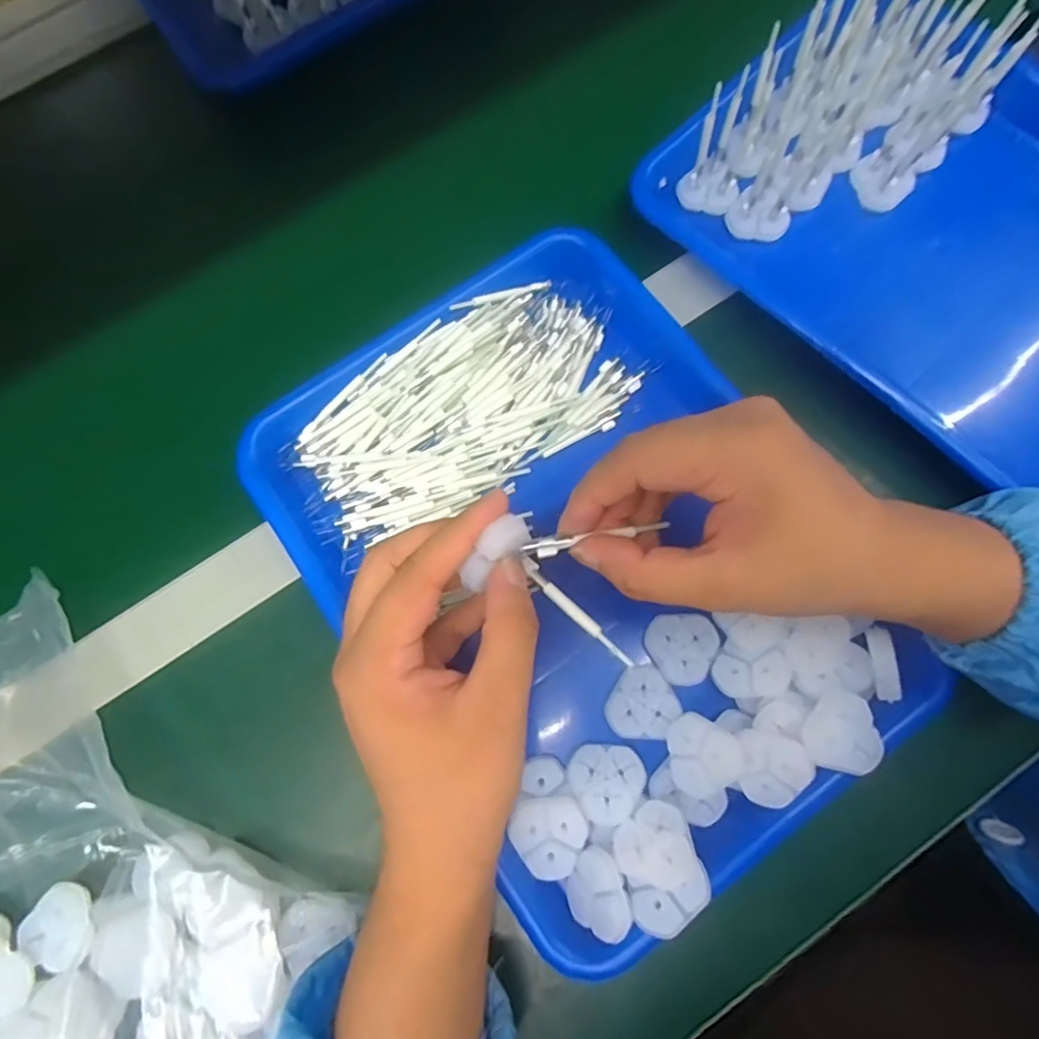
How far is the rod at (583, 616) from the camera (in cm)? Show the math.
Edges: (523, 561), (631, 667)
Physical span ≈ 6.3 cm
Apparent span = √((631 - 523)² + (667 - 561)²) = 151 px
Focal length ≈ 590 px
Distance = focal length · physical span / apparent span = 590 · 6.3 / 151 = 24.6 cm
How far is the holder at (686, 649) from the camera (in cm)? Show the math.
Edges: (644, 643), (720, 643)
Physical span ≈ 4.0 cm
Apparent span = 720 - 644 = 76 px
Distance = focal length · physical span / apparent span = 590 · 4.0 / 76 = 31.1 cm
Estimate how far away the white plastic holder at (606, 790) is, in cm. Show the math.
Edges: (606, 744), (606, 827)
Physical span ≈ 4.1 cm
Apparent span = 827 - 744 = 83 px
Distance = focal length · physical span / apparent span = 590 · 4.1 / 83 = 29.1 cm
